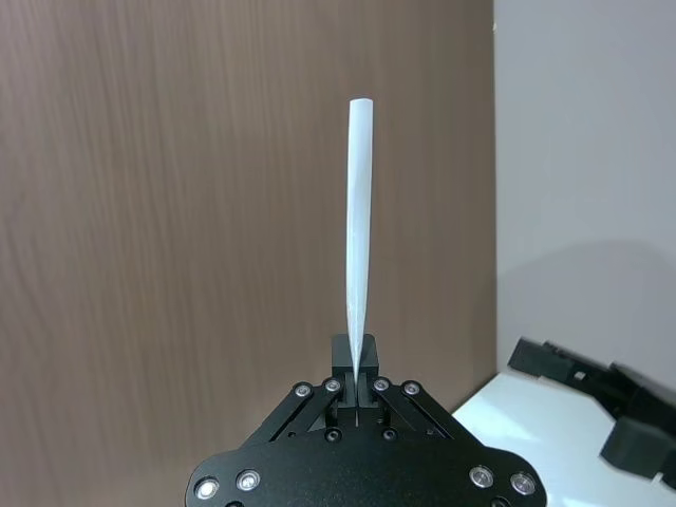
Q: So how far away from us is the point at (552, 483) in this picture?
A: 52 cm
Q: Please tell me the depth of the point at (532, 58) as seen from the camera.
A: 65 cm
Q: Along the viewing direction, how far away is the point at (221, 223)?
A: 36 cm
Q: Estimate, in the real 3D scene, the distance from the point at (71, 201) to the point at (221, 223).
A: 11 cm
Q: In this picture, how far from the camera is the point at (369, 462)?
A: 10 cm
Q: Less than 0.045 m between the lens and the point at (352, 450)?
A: no
